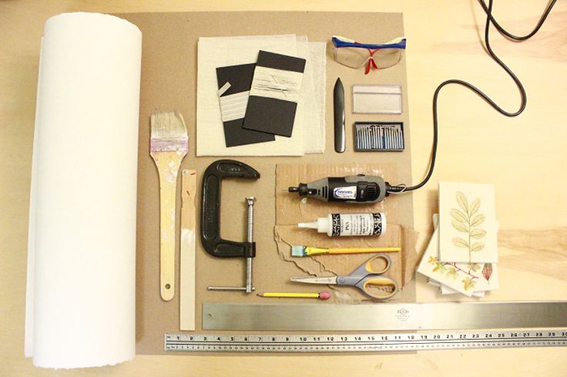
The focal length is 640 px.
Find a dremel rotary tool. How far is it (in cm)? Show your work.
Position in the image: (345, 189)
Opposite edges: (288, 190), (389, 186)
Size in pixels = √((389 - 288)² + (190 - 186)²) = 101 px
Physical size ≈ 17.9 cm
Depth = focal length · physical size / size in pixels = 640 · 17.9 / 101 = 113.4 cm
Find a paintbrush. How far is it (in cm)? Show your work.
Position in the image: (168, 171)
Opposite edges: (166, 299), (168, 112)
Size in pixels = √((168 - 166)² + (299 - 112)²) = 187 px
Physical size ≈ 34.3 cm
Depth = focal length · physical size / size in pixels = 640 · 34.3 / 187 = 117.4 cm
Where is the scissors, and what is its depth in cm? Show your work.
Position in the image: (362, 279)
Opposite edges: (290, 279), (393, 280)
Size in pixels = √((393 - 290)² + (280 - 279)²) = 103 px
Physical size ≈ 18.3 cm
Depth = focal length · physical size / size in pixels = 640 · 18.3 / 103 = 113.7 cm
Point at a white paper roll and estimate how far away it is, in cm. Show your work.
Position in the image: (84, 192)
Opposite edges: (78, 365), (90, 13)
Size in pixels = √((90 - 78)² + (365 - 13)²) = 352 px
Physical size ≈ 57.7 cm
Depth = focal length · physical size / size in pixels = 640 · 57.7 / 352 = 104.9 cm
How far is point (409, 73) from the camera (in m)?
1.222
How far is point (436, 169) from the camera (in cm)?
119.4
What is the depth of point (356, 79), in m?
1.214
